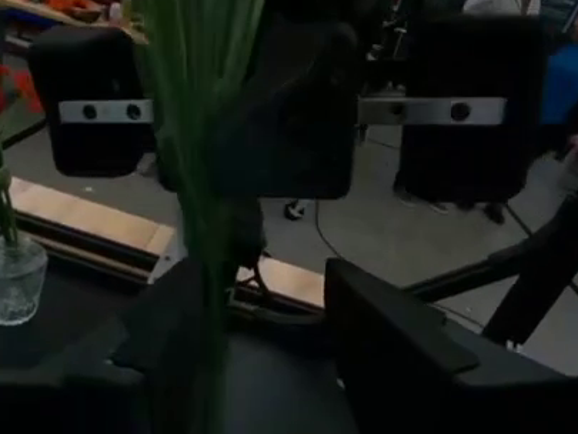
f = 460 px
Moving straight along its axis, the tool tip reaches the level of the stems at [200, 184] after 0.5 in.
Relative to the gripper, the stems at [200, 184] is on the left.
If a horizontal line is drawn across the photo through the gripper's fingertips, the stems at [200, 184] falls above it.
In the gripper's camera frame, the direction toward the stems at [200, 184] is up.
